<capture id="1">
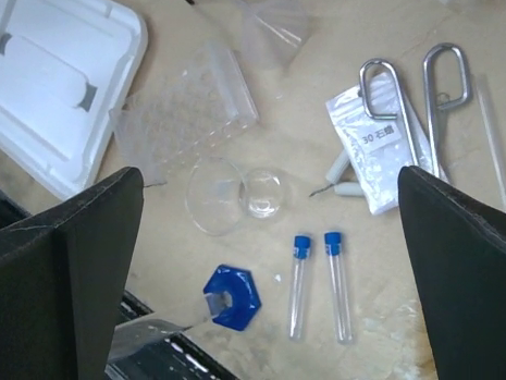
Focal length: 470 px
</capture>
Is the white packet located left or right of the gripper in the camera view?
Right.
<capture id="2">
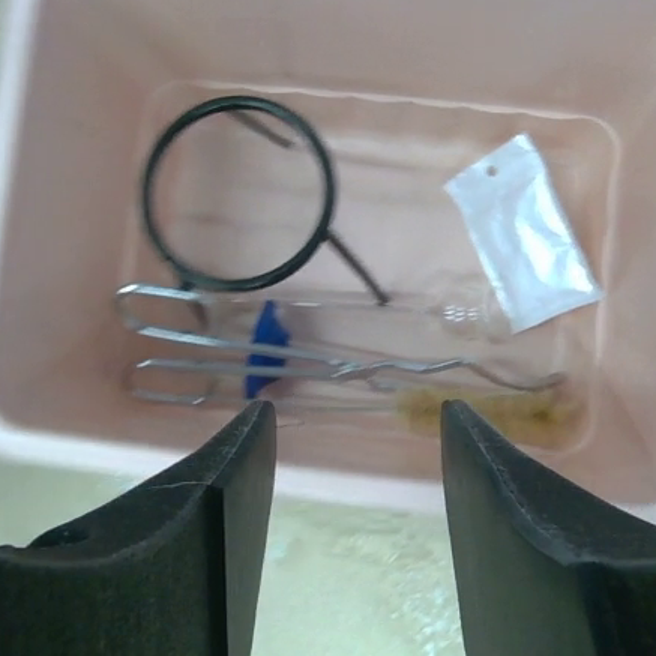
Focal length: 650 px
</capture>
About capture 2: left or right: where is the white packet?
Right.
